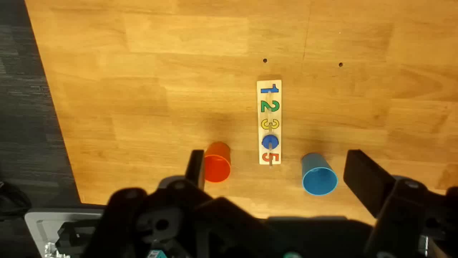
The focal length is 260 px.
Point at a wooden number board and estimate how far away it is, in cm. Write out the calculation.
Position in the image: (270, 122)
Endpoints: (269, 79), (270, 165)
Apparent span = sqrt((270 - 269)^2 + (165 - 79)^2) = 86 px
Real span: about 21.2 cm
Depth = focal length * real span / apparent span = 260 * 21.2 / 86 = 64.1 cm
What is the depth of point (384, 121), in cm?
59.6
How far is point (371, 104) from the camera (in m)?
0.58
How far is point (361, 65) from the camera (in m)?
0.55
